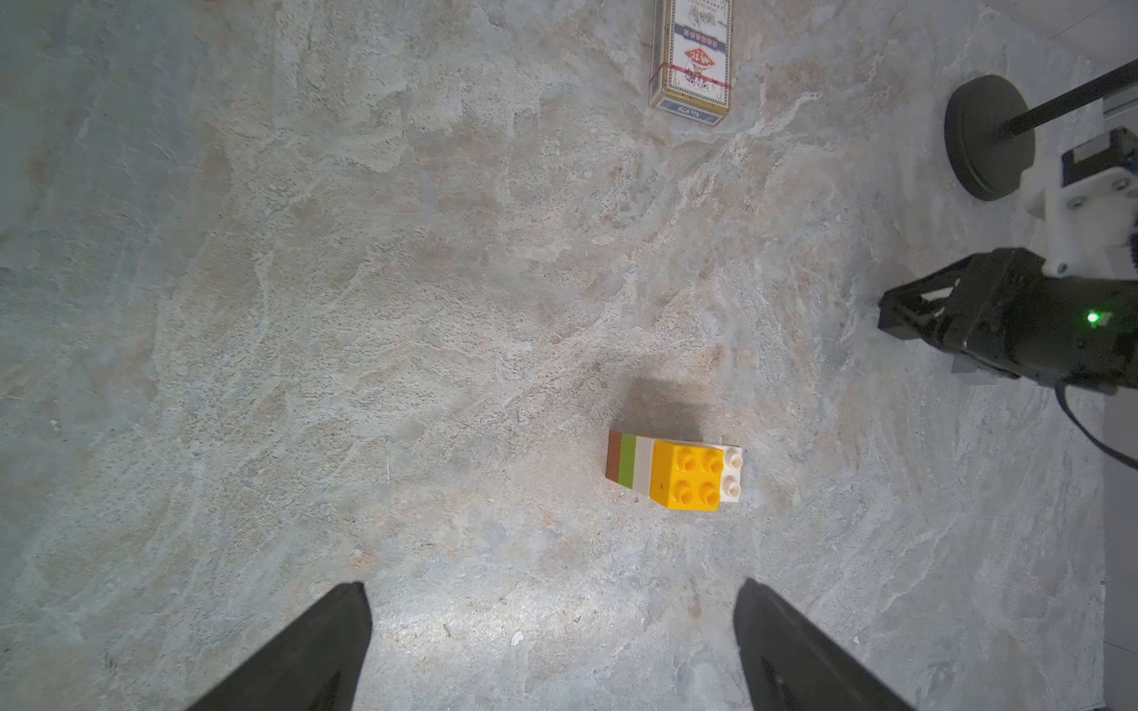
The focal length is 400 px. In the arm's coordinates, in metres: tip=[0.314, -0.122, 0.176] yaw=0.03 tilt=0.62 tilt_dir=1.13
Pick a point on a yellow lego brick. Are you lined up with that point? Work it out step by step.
Yellow lego brick: pixel (685, 465)
Spot straight below the gripper: (472, 478)
Offset right in the image ≈ 0.098 m
Offset up in the image ≈ 0.014 m
Image right, in the arm's axes = (cos(yaw), sin(yaw)) = (cos(0.03), sin(0.03)) = (1.000, 0.030)
Image up, in the arm's axes = (-sin(yaw), cos(yaw)) = (-0.030, 1.000)
Move = offset right × image right + offset up × image up = 0.098 × (1.000, 0.030) + 0.014 × (-0.030, 1.000) = (0.098, 0.017) m
New position = tip + move = (0.314, -0.122) + (0.098, 0.017) = (0.412, -0.105) m
Distance to move = √(0.098² + 0.017²) = 0.099 m
Lined up (within 0.02 m)? 0.099 ≥ 0.02, so no
